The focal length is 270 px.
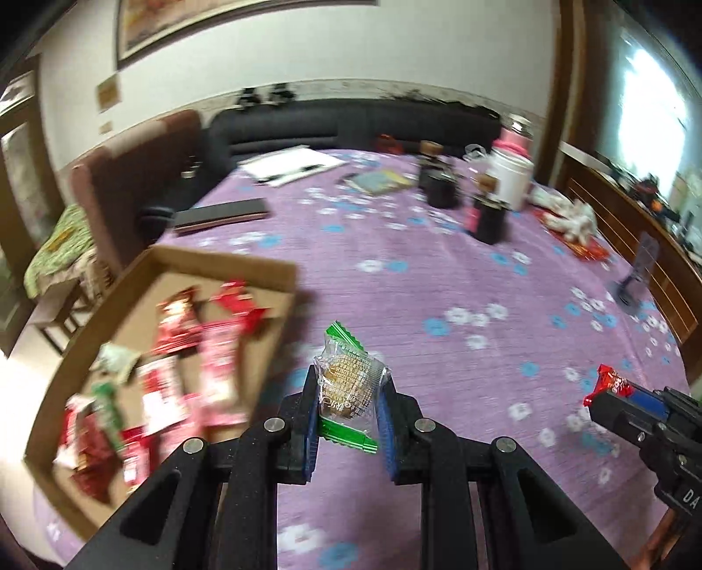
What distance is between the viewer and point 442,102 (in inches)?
47.05

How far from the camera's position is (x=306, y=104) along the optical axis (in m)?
1.188

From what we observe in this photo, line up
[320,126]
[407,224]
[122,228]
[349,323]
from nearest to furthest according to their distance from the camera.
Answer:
[349,323] < [407,224] < [122,228] < [320,126]

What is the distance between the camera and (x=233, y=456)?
6.7 centimetres

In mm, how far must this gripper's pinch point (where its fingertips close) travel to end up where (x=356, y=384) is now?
30

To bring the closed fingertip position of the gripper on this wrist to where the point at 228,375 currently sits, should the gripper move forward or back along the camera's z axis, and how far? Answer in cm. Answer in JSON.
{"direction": "forward", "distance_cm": 5.4}

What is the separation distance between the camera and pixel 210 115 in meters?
1.298

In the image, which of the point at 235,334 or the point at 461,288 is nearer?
the point at 235,334

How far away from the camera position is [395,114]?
46.24 inches

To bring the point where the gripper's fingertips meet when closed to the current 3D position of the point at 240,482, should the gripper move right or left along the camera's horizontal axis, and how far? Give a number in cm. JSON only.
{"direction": "left", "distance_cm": 2.7}

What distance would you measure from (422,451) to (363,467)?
113 mm

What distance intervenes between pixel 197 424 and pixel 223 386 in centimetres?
3.6

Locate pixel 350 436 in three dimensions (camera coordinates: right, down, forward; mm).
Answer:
(1, 51, 93)

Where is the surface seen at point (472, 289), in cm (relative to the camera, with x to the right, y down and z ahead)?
(14.2, -1.4, 28.1)

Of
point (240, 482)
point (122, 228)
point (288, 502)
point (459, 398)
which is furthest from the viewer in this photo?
point (122, 228)

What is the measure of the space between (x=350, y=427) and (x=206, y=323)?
0.183 m

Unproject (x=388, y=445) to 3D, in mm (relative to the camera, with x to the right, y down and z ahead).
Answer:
(13, 44, 75)

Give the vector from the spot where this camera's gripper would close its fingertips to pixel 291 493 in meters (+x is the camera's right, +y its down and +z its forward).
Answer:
(-0.037, 0.092, 0.013)

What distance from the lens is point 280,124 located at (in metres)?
1.191

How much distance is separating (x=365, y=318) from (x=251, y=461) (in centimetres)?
19.8

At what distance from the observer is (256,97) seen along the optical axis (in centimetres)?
120.2

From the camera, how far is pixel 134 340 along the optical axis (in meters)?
0.212

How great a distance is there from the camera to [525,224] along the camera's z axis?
402 millimetres

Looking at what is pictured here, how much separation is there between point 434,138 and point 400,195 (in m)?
1.122

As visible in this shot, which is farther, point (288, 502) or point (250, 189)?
point (250, 189)

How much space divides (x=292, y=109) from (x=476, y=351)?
150.8cm

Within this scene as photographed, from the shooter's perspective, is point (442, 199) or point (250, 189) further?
point (250, 189)
